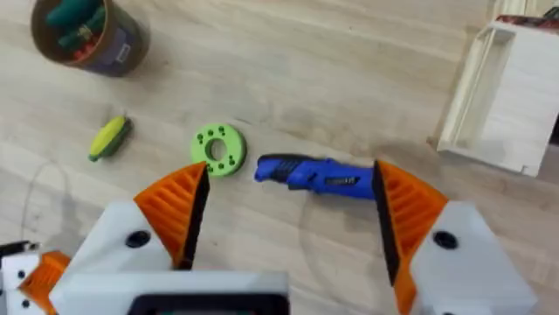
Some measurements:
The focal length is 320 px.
<question>I want to know how far the screwdriver at <319, 175> is from the camera. (in centimetres) Return JSON.</question>
<answer>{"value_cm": 46.4}</answer>
<question>What's the depth of the spot at pixel <282, 172> in this frame? (in centimetres) Return JSON.</question>
<answer>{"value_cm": 47.9}</answer>
<question>What is the depth value of the spot at pixel <74, 184>? (in centimetres) Return JSON.</question>
<answer>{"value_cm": 58.7}</answer>
<question>What's the camera's distance to the spot at pixel <276, 56>? (in centimetres) Return JSON.</question>
<answer>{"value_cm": 52.7}</answer>
<question>How far into the scene is the spot at pixel <462, 199>, counting from the camera? (in centimetres) Return JSON.</question>
<answer>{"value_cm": 46.5}</answer>
<question>Give the depth of the spot at pixel <233, 246> relative to the camera. (in centimetres) Return JSON.</question>
<answer>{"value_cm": 52.5}</answer>
<question>Distance of the spot at pixel <433, 108> from the lens? (in centimetres) Return JSON.</question>
<answer>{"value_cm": 47.9}</answer>
<question>Where along the depth axis is the spot at pixel <493, 226>, counting from the camera? (in centimetres) Return JSON.</question>
<answer>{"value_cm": 45.6}</answer>
